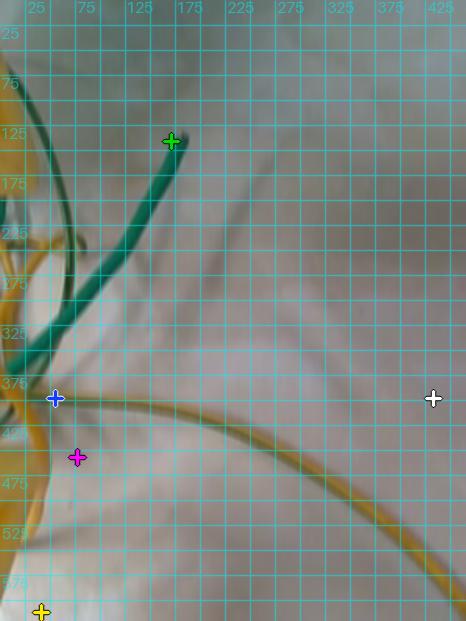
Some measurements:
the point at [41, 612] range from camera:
11.3 centimeters
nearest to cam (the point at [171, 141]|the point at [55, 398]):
The point at [55, 398]
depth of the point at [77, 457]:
12.6 centimeters
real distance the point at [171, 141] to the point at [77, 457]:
7.1 centimeters
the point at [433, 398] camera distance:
11.0 centimeters
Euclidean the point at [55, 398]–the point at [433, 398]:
6.7 centimeters
